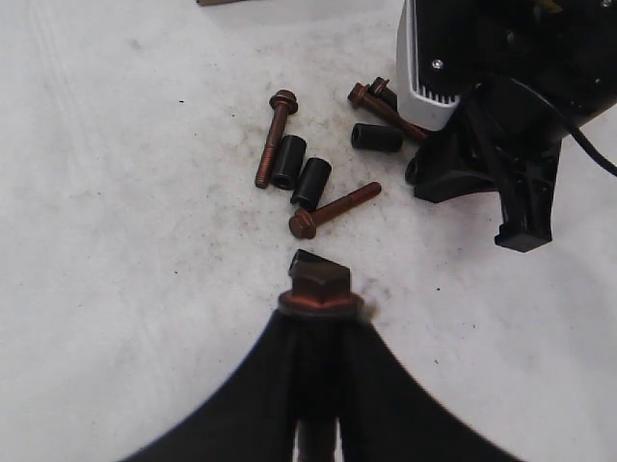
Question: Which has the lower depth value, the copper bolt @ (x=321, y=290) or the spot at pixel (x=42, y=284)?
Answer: the copper bolt @ (x=321, y=290)

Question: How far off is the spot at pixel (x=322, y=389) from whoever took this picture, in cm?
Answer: 10.6cm

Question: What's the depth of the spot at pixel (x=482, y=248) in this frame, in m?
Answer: 0.338m

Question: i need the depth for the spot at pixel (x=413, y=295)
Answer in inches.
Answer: 12.1in

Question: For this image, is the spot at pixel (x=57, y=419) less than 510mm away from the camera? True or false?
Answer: true

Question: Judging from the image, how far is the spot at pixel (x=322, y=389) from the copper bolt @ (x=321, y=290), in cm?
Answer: 2.2cm

